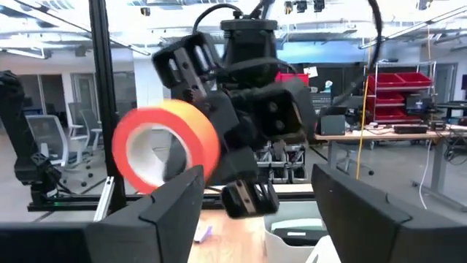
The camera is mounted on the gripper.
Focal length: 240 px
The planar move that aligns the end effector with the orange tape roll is 4.3 cm to the left and 1.8 cm up.
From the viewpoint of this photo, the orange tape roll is 13.0 cm away.
